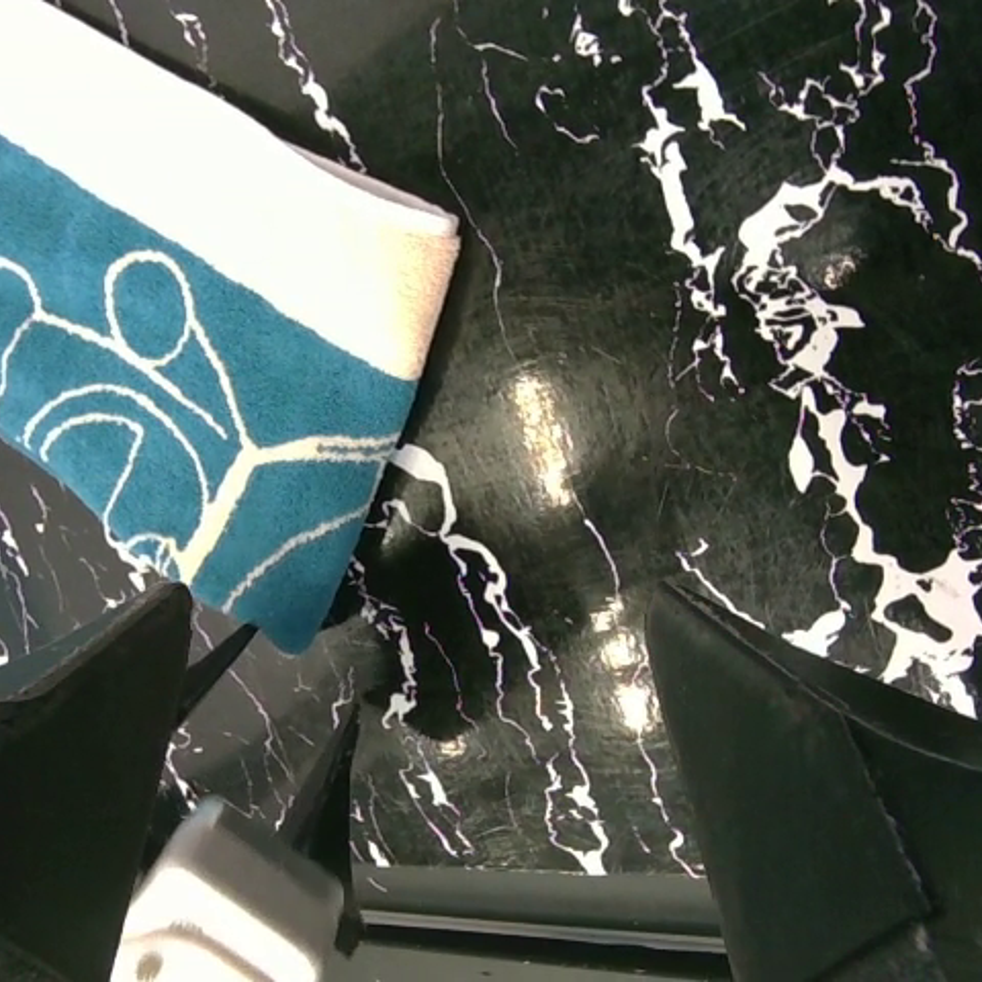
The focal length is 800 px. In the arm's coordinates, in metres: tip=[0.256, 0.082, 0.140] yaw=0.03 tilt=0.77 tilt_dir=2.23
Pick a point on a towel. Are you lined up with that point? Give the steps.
Towel: pixel (183, 307)
Going straight down, the gripper lands at: (620, 464)
Gap right in the picture ~ -0.161 m
Gap up in the picture ~ 0.048 m
Picture right, in the arm's axes = (cos(yaw), sin(yaw)) = (cos(0.03), sin(0.03)) = (1.000, 0.030)
Picture up, in the arm's axes = (-sin(yaw), cos(yaw)) = (-0.030, 1.000)
Move = gap right * picture right + gap up * picture up = -0.161 * (1.000, 0.030) + 0.048 * (-0.030, 1.000) = (-0.162, 0.043) m
Goal = tip + move = (0.256, 0.082) + (-0.162, 0.043) = (0.094, 0.125) m
Length of the move = sqrt((-0.162)**2 + 0.043**2) = 0.168 m
Lined up (within 0.02 m)? 0.168 >= 0.02, so no
